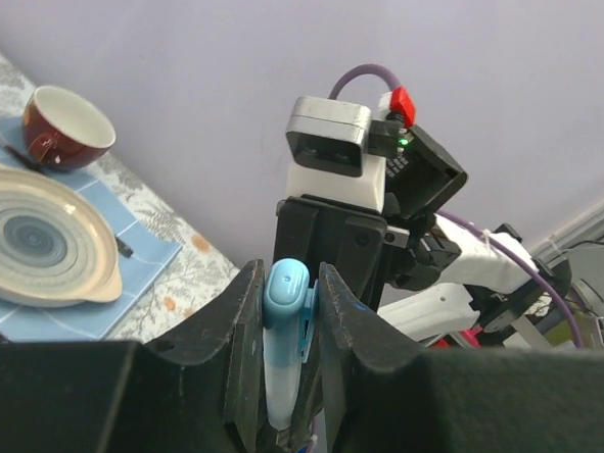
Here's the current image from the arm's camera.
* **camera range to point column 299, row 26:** 63.2 centimeters.
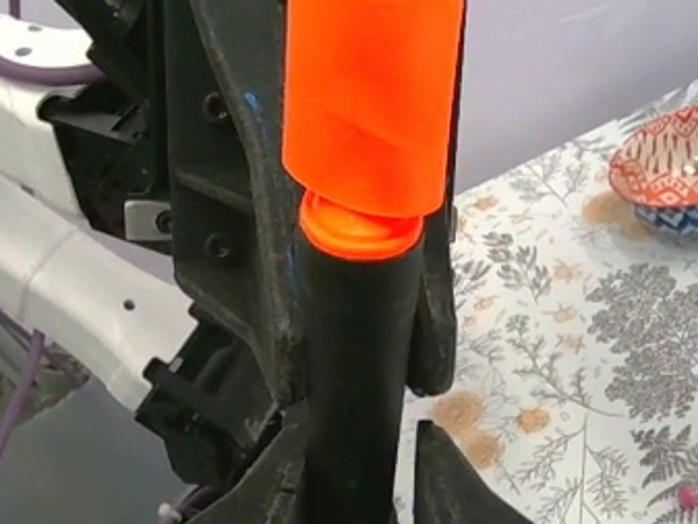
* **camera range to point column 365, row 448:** 11.4 centimeters.
